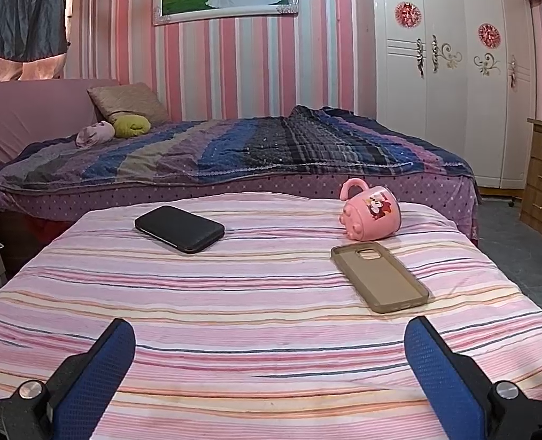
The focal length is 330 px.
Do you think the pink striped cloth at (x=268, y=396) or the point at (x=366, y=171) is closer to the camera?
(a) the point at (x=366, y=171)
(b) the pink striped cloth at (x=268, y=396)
(b) the pink striped cloth at (x=268, y=396)

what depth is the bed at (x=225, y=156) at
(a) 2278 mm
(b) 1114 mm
(b) 1114 mm

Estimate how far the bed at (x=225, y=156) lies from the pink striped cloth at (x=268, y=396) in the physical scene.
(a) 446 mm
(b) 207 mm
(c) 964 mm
(c) 964 mm

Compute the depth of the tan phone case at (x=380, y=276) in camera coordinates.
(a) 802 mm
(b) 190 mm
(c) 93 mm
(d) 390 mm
(d) 390 mm

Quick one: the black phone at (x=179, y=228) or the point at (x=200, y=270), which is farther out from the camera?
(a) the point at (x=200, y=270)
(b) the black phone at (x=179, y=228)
(b) the black phone at (x=179, y=228)

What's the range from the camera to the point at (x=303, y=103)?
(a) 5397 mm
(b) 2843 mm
(b) 2843 mm

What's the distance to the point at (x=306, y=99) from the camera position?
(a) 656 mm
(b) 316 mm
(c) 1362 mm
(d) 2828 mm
(d) 2828 mm

